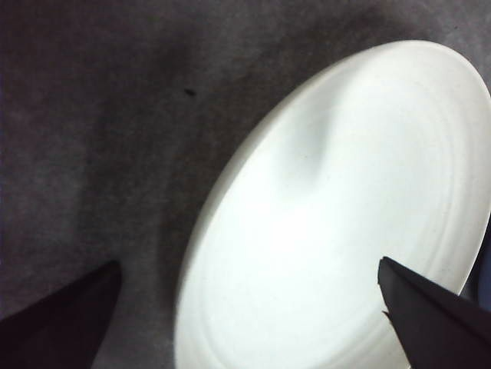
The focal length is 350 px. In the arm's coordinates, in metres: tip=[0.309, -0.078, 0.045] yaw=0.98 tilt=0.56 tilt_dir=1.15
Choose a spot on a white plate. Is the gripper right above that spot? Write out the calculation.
White plate: at (365, 168)
Spot straight below the gripper: (229, 249)
Offset right in the image ≈ 0.080 m
Offset up in the image ≈ 0.022 m
Image right, in the arm's axes = (cos(yaw), sin(yaw)) = (cos(0.98), sin(0.98)) = (0.557, 0.830)
Image up, in the arm's axes = (-sin(yaw), cos(yaw)) = (-0.830, 0.557)
Move = offset right * image right + offset up * image up = 0.080 * (0.557, 0.830) + 0.022 * (-0.830, 0.557) = (0.026, 0.079) m
New position = tip + move = (0.309, -0.078) + (0.026, 0.079) = (0.335, 0.001) m
Distance to move = sqrt(0.026^2 + 0.079^2) = 0.083 m
Lined up (within 0.02 m)? 0.083 >= 0.02, so no
